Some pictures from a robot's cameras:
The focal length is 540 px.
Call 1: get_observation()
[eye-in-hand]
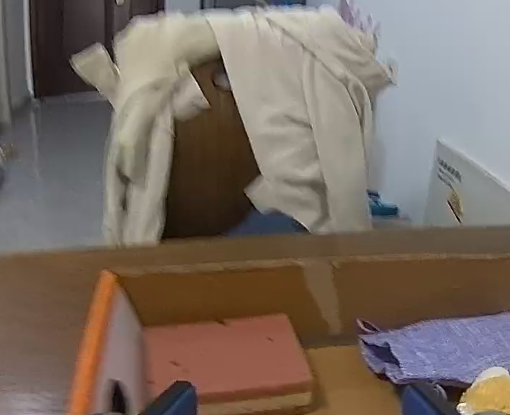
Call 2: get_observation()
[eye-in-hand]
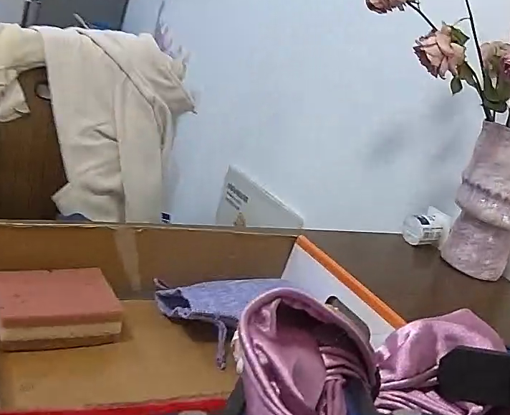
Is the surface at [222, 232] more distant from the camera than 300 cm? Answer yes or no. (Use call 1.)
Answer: no
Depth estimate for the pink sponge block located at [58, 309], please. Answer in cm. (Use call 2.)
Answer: The pink sponge block located at [58, 309] lies at roughly 37.9 cm from the camera.
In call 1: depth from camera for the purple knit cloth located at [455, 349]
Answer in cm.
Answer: Looking through the camera, the purple knit cloth located at [455, 349] is about 33.2 cm away.
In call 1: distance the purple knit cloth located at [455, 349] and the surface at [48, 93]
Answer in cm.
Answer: The purple knit cloth located at [455, 349] and the surface at [48, 93] sit about 457.8 cm from each other.
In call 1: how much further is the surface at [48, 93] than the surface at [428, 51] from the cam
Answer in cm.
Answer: With the surface at [428, 51] set to zero depth, the surface at [48, 93] sits at 281.8 cm.
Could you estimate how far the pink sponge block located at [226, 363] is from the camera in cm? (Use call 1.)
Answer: The depth of the pink sponge block located at [226, 363] is 32.2 cm.
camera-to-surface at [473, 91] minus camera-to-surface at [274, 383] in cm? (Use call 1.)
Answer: The additional distance from the camera to the surface at [473, 91], beyond the surface at [274, 383], is 97.4 cm.
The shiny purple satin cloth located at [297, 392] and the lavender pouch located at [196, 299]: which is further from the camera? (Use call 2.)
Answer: Between the shiny purple satin cloth located at [297, 392] and the lavender pouch located at [196, 299], the more distant from the lens is the lavender pouch.
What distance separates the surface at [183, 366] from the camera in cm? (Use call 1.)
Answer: Seen from the camera, the surface at [183, 366] lies at a depth of 31.7 cm.
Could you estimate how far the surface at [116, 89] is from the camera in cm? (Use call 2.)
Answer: The depth of the surface at [116, 89] is 108.4 cm.
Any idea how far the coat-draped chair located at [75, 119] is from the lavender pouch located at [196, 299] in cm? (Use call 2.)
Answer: From the coat-draped chair located at [75, 119] to the lavender pouch located at [196, 299] it is 73.3 cm.
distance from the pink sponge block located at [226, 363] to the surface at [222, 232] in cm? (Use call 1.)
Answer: The pink sponge block located at [226, 363] and the surface at [222, 232] sit about 74.0 cm from each other.
